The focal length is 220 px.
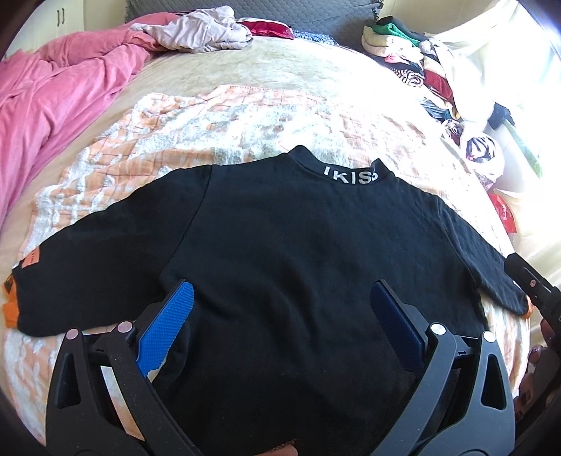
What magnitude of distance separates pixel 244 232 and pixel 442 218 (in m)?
0.313

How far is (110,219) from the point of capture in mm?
191

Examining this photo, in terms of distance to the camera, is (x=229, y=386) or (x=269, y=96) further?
(x=269, y=96)

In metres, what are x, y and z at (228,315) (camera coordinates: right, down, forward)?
(-0.044, 0.077, 0.167)

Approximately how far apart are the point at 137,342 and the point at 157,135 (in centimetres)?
32.2

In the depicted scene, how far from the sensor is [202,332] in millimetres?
153

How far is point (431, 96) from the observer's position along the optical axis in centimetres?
105.3

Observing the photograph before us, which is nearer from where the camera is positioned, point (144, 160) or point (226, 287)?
point (226, 287)

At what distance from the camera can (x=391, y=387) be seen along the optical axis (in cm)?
13.7

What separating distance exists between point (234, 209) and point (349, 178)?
164mm

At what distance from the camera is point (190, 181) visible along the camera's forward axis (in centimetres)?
22.9

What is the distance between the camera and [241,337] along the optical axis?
0.521ft

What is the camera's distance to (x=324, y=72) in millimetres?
623

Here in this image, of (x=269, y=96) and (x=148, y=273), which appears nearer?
(x=148, y=273)

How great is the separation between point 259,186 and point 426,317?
255 millimetres

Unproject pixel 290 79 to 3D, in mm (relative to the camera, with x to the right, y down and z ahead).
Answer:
(30, -413, 518)

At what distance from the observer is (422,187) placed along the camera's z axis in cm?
32.3
